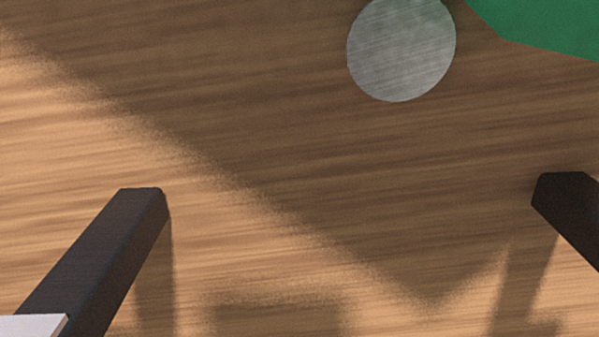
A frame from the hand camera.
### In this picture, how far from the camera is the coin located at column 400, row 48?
The distance between the camera and the coin located at column 400, row 48 comes out to 8 cm.

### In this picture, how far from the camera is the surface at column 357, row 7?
The distance between the camera and the surface at column 357, row 7 comes out to 8 cm.

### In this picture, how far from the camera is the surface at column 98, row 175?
The distance between the camera and the surface at column 98, row 175 comes out to 9 cm.

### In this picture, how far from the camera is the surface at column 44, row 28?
The distance between the camera and the surface at column 44, row 28 comes out to 8 cm.

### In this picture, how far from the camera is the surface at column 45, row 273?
The distance between the camera and the surface at column 45, row 273 comes out to 11 cm.

